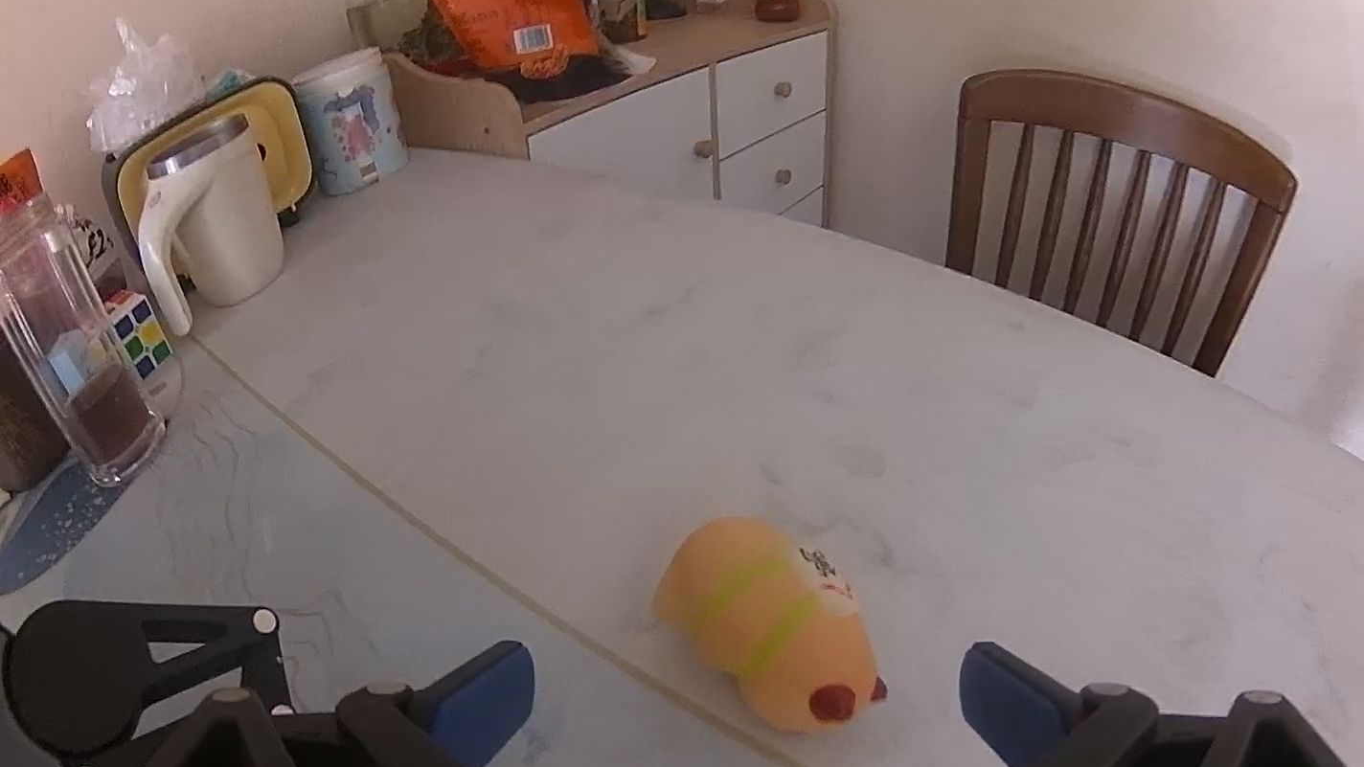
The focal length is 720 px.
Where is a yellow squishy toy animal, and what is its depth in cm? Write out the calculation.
Position in the image: (772, 629)
Edges: (688, 536), (864, 707)
Size in the image = sqrt((864 - 688)**2 + (707 - 536)**2) = 245 px
Physical size ~ 7.5 cm
Depth = focal length * physical size / size in the image = 720 * 7.5 / 245 = 22.0 cm
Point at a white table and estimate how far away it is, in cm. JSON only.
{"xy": [671, 327], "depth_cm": 37.5}
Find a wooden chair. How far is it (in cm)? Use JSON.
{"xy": [1130, 106], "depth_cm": 69.8}
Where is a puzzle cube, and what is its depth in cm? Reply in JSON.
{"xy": [145, 337], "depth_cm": 36.6}
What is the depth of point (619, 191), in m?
0.502
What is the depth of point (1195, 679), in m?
0.225
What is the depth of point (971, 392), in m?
0.335
